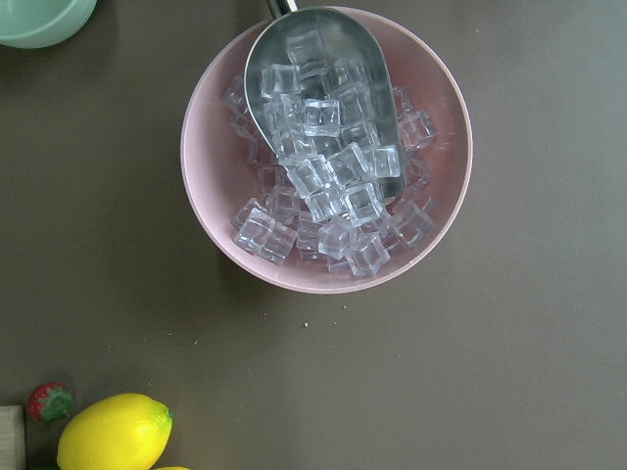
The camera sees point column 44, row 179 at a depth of 41.1 cm.
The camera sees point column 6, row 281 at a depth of 40.5 cm.
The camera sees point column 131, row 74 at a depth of 41.5 cm.
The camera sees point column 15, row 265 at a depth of 40.6 cm.
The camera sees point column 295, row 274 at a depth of 33.2 cm.
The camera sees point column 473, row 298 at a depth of 39.1 cm.
